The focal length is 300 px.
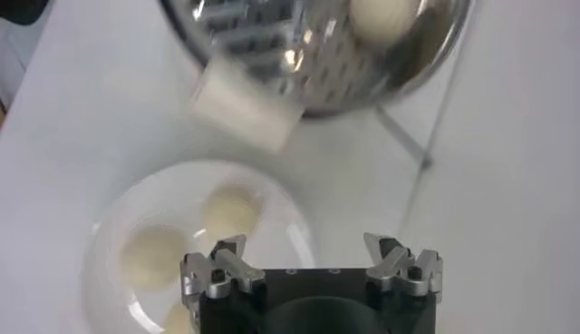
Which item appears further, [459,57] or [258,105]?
[459,57]

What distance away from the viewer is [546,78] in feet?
2.081

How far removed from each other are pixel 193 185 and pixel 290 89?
0.640 ft

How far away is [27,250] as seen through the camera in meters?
0.356

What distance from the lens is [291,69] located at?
300 millimetres

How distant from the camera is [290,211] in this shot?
446 mm

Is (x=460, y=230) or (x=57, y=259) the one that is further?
(x=460, y=230)

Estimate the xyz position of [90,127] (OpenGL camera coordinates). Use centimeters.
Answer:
(-25.2, 5.6, -36.9)

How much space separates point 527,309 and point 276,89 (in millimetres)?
768

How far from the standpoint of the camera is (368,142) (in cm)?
50.3

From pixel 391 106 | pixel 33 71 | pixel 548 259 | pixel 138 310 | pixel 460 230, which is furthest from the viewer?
pixel 548 259

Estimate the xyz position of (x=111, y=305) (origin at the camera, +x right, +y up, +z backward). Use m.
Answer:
(-0.236, -0.173, -0.387)

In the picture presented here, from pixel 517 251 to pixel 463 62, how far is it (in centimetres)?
42.5

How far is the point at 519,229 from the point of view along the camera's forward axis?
642mm

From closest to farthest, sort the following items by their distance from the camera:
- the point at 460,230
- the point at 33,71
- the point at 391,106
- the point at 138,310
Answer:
the point at 33,71 < the point at 138,310 < the point at 391,106 < the point at 460,230

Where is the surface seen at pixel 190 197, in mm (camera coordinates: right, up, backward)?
(-139, -34, -407)

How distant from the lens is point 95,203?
37.6 cm

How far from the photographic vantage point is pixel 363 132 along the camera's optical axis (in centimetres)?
49.8

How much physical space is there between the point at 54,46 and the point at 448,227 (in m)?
0.674

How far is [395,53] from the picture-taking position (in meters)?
0.323

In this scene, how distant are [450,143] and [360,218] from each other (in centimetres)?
23.3

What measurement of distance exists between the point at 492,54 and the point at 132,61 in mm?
630
